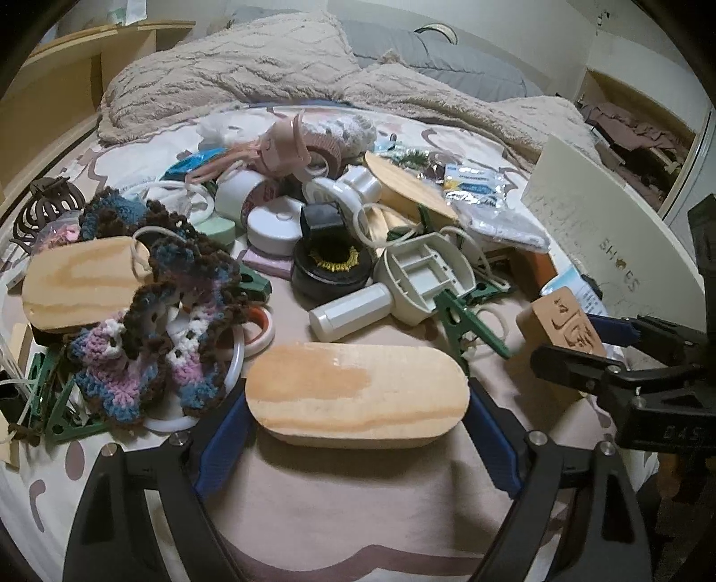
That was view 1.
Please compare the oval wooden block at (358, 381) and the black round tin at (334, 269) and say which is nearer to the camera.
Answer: the oval wooden block
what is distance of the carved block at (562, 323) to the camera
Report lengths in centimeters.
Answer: 12.7 centimeters
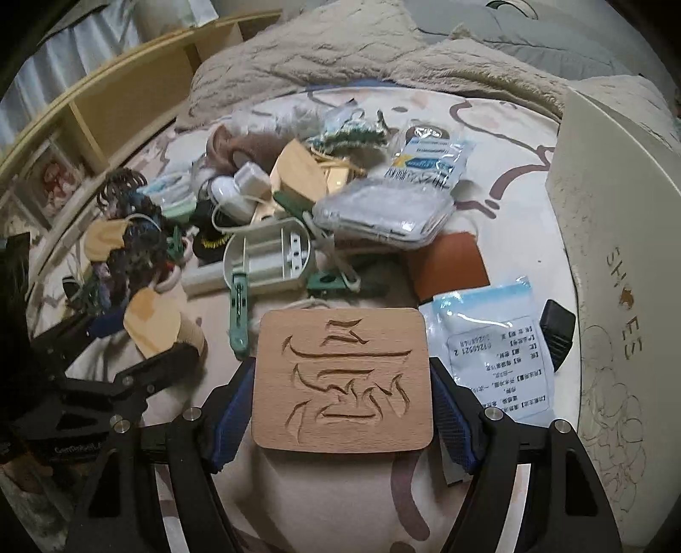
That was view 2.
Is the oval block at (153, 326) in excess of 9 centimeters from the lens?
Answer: yes
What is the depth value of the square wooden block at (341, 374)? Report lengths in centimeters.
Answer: 10.3 centimeters
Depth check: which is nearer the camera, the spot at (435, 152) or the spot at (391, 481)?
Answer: the spot at (391, 481)
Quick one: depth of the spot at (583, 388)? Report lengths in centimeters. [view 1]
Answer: 8.8 centimeters
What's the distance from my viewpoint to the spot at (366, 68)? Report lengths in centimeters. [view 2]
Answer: 43.4 centimeters
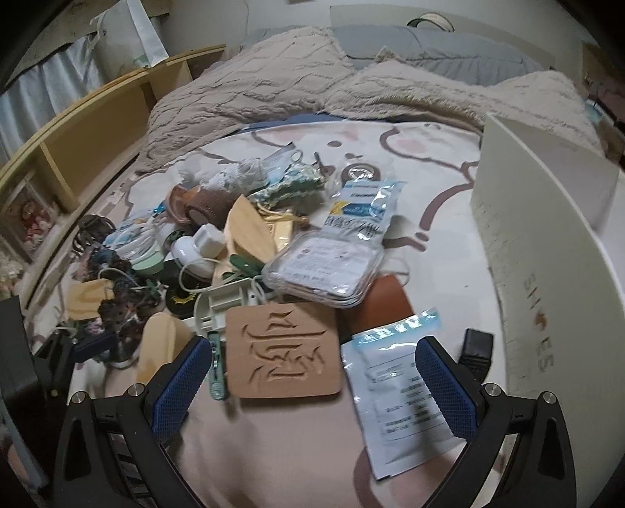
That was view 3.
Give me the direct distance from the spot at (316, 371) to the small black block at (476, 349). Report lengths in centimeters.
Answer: 10.6 centimeters
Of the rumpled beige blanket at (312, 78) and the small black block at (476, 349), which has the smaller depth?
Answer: the small black block
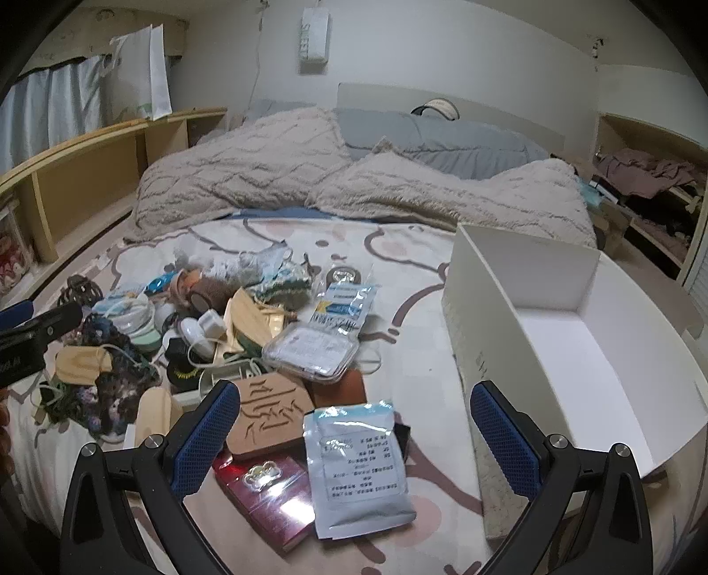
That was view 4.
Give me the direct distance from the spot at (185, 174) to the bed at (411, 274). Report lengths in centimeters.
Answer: 59.3 centimeters
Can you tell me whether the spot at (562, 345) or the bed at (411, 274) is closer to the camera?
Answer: the spot at (562, 345)
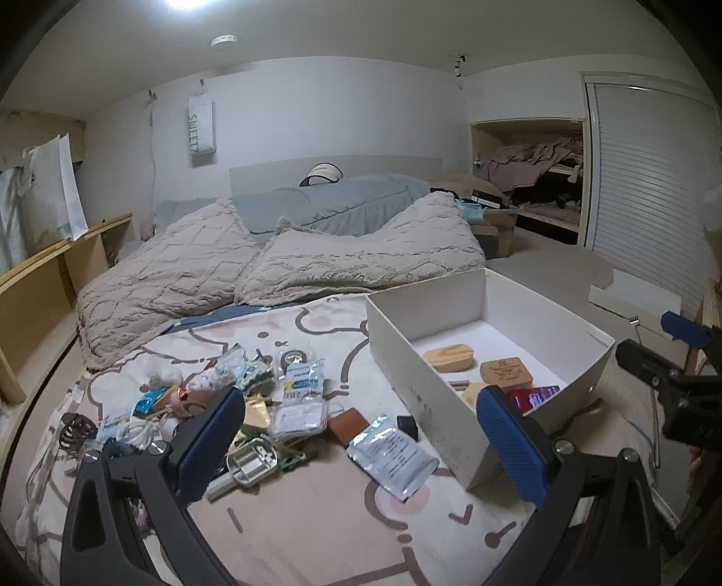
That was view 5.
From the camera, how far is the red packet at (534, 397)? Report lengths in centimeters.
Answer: 31.9 centimeters
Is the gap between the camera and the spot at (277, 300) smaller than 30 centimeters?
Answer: no
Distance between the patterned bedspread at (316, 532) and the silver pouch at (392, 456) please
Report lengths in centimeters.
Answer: 12.5 centimeters
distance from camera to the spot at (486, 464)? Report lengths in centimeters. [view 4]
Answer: 16.7 centimeters
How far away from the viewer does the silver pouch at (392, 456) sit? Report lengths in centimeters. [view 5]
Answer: 28.6 centimeters
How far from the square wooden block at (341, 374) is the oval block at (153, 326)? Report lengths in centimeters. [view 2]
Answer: 12.8 centimeters
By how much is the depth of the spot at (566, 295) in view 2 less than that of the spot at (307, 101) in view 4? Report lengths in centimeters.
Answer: 84.1 centimeters
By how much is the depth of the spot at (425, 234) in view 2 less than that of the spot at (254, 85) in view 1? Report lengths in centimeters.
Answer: 26.4 centimeters
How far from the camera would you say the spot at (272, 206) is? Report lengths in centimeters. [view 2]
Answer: 18.1 centimeters
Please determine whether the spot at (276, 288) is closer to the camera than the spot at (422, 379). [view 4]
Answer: no
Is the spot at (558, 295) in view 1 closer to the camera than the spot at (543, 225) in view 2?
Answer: yes
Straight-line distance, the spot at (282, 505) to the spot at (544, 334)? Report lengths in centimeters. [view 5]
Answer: 46.1 centimeters
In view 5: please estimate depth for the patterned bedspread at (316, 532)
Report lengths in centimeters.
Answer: 21.7 centimeters
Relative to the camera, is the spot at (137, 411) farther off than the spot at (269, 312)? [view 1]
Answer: no
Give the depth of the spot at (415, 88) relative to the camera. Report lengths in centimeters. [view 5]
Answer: 115.2 centimeters
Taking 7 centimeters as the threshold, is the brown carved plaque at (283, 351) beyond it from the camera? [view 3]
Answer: yes
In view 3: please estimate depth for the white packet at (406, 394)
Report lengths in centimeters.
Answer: 12.3 centimeters
